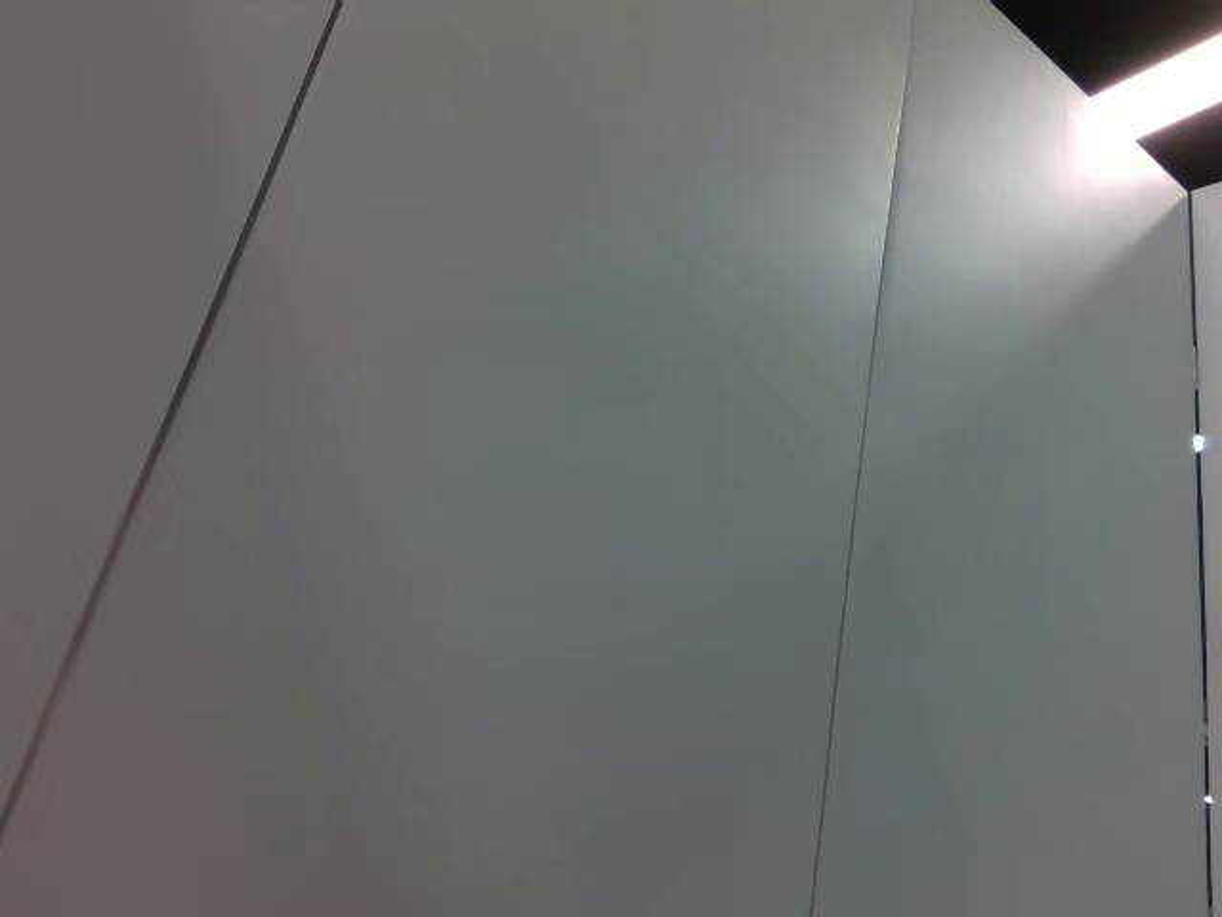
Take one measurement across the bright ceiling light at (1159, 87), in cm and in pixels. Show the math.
Actual span ≈ 11.0 cm
Endpoints: (1151, 69), (1175, 121)
Span in the image = sqrt((1175 - 1151)^2 + (121 - 69)^2) = 57 px
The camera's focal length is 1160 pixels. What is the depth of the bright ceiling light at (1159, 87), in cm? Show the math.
Depth = focal length * actual span / span in the image = 1160 * 11.0 / 57 = 223.9 cm
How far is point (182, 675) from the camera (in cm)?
45.2
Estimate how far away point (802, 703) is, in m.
0.666
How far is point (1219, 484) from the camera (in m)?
1.052
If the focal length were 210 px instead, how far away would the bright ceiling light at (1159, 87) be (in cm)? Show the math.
Depth = focal length * actual span / span in the image = 210 * 11.0 / 57 = 40.5 cm
